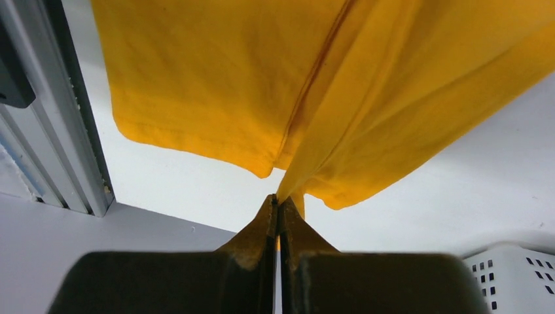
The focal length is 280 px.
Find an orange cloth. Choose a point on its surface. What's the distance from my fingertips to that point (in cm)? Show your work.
Where the fingertips would meet: at (278, 195), depth ≈ 14.9 cm
Orange cloth: at (326, 89), depth ≈ 16.0 cm
Ahead = object depth − fingertip depth = 16.0 − 14.9 = 1.1 cm
Right of the fingertips ≈ 2.7 cm
Down from the fingertips ≈ -5.8 cm
Total distance = √(ahead² + right² + down²) = √(1.1² + 2.7² + (-5.8)²) = 6.5 cm
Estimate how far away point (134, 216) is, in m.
0.386
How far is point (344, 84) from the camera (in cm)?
14.7
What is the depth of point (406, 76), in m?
0.141
